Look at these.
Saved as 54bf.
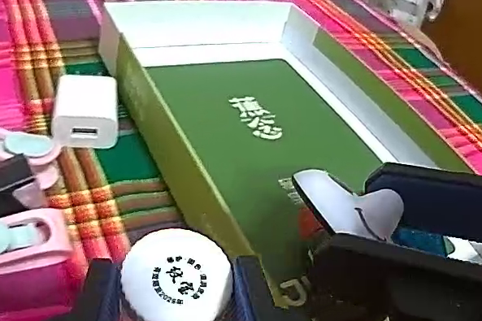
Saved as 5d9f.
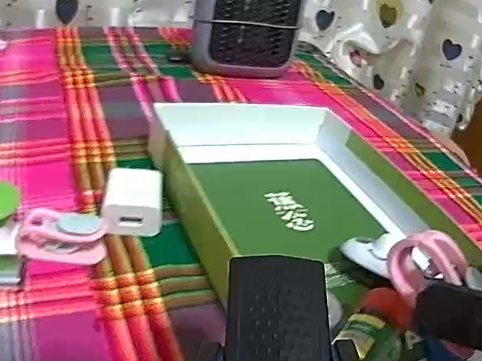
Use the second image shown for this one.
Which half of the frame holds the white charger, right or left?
Left
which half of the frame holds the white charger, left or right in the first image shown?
Left
